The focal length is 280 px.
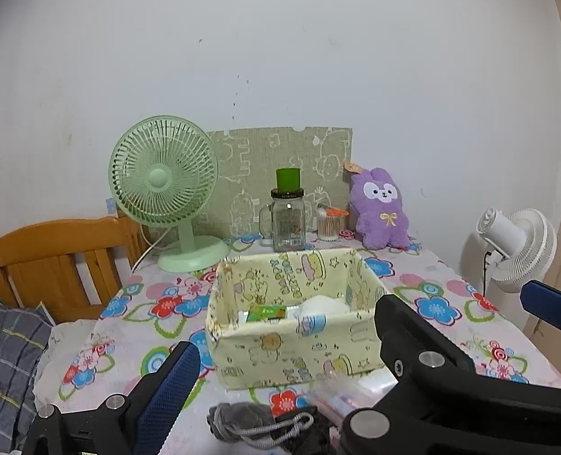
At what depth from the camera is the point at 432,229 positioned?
78.6 centimetres

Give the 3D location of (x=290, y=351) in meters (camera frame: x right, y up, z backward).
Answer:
(0.009, -0.120, -0.252)

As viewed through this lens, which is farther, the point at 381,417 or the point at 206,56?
the point at 206,56

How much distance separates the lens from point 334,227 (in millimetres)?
673

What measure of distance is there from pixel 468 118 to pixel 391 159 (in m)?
0.320

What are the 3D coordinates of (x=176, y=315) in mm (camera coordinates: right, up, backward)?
(-171, -136, -412)

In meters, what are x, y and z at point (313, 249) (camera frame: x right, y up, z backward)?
(0.076, -0.050, -0.637)

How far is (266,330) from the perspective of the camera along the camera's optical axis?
0.237 meters

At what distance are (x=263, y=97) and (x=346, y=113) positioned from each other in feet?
0.700

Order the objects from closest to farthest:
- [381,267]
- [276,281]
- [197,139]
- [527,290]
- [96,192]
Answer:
[527,290] → [276,281] → [197,139] → [381,267] → [96,192]

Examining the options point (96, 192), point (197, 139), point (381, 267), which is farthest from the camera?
point (96, 192)

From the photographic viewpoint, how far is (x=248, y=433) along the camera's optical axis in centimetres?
17.9

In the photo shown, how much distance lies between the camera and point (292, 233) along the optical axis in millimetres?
594

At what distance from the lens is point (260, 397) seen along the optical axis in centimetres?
26.0

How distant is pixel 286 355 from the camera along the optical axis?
0.829 ft

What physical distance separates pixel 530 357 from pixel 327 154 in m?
0.629

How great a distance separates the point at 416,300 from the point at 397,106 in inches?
20.93

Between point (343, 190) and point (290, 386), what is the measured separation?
1.825 feet

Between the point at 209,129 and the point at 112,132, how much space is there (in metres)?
0.274

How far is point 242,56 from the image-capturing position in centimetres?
59.8

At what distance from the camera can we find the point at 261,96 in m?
0.638

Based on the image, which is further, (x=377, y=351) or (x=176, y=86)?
(x=176, y=86)

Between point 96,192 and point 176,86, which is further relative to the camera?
point 96,192
